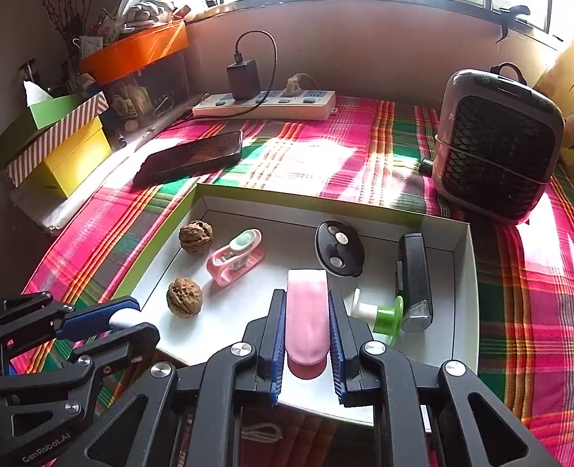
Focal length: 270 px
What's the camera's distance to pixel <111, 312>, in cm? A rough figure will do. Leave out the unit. 13
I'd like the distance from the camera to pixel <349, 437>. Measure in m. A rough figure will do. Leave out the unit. 0.12
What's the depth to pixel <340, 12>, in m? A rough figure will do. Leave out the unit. 0.36
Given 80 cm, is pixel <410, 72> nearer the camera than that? yes
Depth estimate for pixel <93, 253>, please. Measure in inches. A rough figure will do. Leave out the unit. 10
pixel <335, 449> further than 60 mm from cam yes
